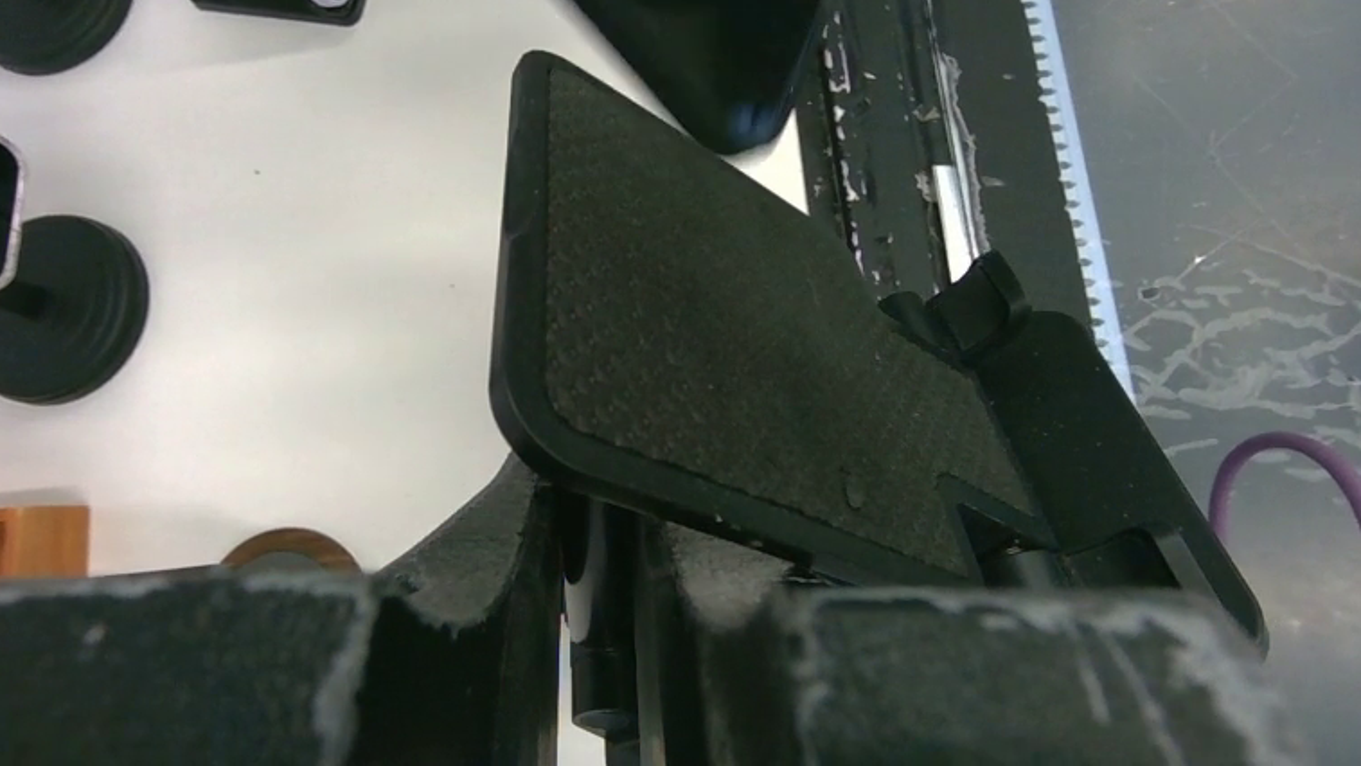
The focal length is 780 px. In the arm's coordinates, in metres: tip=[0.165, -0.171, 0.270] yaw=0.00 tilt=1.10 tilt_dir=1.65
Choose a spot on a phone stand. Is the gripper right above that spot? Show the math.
Phone stand: pixel (45, 335)
Where the gripper would land: (600, 433)
Offset right in the image ≈ -0.353 m
Offset up in the image ≈ 0.081 m
Image right, in the arm's axes = (cos(yaw), sin(yaw)) = (cos(0.00), sin(0.00)) = (1.000, 0.000)
Image up, in the arm's axes = (-sin(yaw), cos(yaw)) = (0.000, 1.000)
Move = offset right · image right + offset up · image up = -0.353 · (1.000, 0.000) + 0.081 · (0.000, 1.000) = (-0.353, 0.081) m
Goal = tip + move = (0.165, -0.171) + (-0.353, 0.081) = (-0.188, -0.090) m
Distance to move = √((-0.353)² + 0.081²) = 0.362 m
Lined up (within 0.02 m)? 0.362 ≥ 0.02, so no
